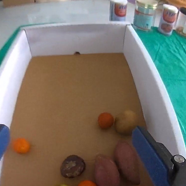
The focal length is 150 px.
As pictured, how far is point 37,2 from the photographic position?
2.222 metres

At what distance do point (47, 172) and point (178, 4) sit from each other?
2.158 metres

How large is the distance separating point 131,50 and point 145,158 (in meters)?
0.331

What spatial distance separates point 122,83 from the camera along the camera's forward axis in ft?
1.227

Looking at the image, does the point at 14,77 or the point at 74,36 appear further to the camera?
the point at 74,36

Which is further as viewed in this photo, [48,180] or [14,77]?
[14,77]

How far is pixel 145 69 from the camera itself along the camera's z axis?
303 millimetres

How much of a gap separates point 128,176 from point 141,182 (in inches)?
1.47

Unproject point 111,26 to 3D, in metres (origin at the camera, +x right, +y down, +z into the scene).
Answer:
(0.055, -0.178, 0.381)

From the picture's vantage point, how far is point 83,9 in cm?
197.4

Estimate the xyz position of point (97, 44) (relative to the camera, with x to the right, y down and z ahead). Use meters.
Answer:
(0.016, -0.137, 0.422)

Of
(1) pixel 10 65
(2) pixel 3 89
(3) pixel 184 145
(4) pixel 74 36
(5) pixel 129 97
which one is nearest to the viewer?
(3) pixel 184 145

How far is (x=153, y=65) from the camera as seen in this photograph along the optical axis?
28.2cm

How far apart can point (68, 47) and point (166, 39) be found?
390mm

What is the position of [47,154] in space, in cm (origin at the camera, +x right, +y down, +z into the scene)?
(-8.2, 11.7, 25.9)

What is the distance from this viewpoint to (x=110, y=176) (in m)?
0.216

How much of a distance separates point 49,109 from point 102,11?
1999 mm

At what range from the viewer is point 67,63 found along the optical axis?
413mm

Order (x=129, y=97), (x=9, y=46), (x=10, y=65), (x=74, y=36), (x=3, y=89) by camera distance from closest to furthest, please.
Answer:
(x=3, y=89) < (x=10, y=65) < (x=129, y=97) < (x=74, y=36) < (x=9, y=46)

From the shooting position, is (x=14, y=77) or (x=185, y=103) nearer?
(x=14, y=77)

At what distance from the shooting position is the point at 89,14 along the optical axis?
186.7 cm

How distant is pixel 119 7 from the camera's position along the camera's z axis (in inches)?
18.76

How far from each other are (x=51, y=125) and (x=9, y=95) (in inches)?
4.32
